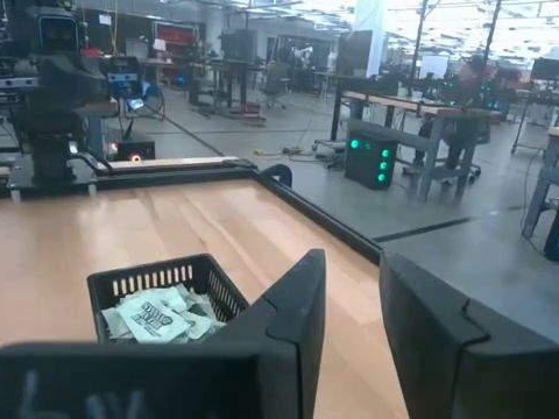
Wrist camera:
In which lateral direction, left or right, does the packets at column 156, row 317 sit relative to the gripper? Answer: Left.
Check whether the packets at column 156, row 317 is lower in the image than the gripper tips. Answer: Yes.
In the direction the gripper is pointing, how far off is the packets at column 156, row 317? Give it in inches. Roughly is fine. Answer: 6 inches.
